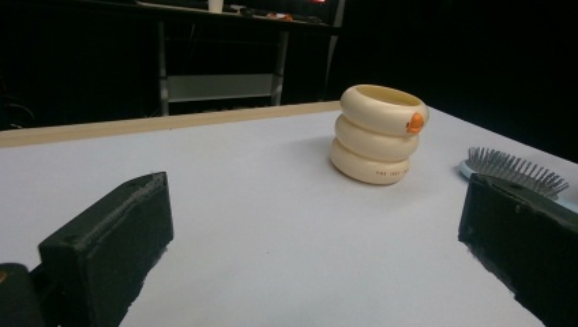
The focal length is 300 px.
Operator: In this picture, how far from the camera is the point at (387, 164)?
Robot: From the viewpoint of this photo, the point at (387, 164) is 0.341 m away.
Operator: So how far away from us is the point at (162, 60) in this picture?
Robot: The camera's distance to the point at (162, 60) comes out to 1.476 m.
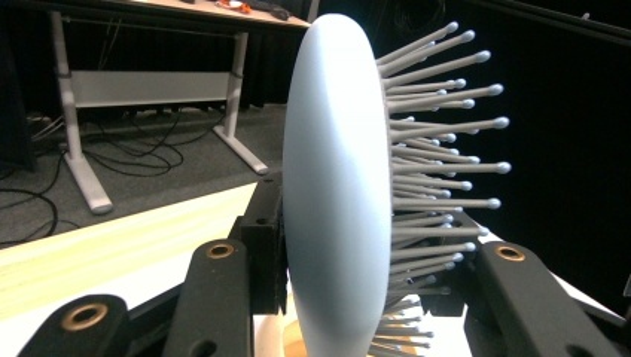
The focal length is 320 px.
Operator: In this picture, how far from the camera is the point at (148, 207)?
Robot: From the viewpoint of this photo, the point at (148, 207) is 1.281 m away.
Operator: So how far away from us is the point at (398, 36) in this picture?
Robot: The camera's distance to the point at (398, 36) comes out to 1.354 m.
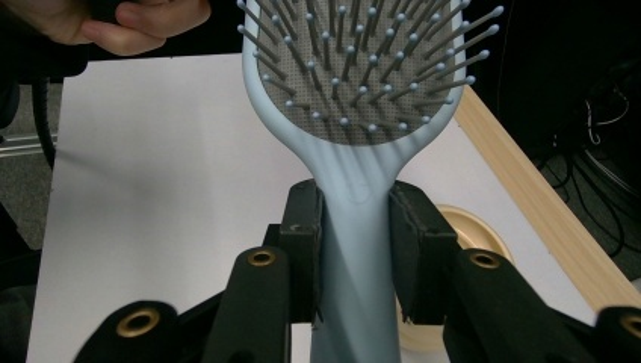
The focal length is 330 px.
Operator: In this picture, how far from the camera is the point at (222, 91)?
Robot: From the viewpoint of this photo, the point at (222, 91) is 0.445 m away.
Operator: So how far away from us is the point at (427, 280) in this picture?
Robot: The camera's distance to the point at (427, 280) comes out to 0.070 m.
